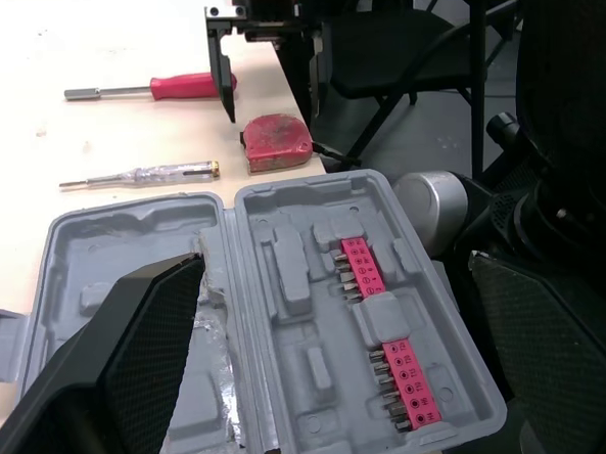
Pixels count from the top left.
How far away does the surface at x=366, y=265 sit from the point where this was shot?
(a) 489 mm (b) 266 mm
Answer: (b)
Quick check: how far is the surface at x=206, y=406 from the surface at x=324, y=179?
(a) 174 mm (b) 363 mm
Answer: (a)
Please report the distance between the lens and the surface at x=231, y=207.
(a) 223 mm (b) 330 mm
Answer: (b)
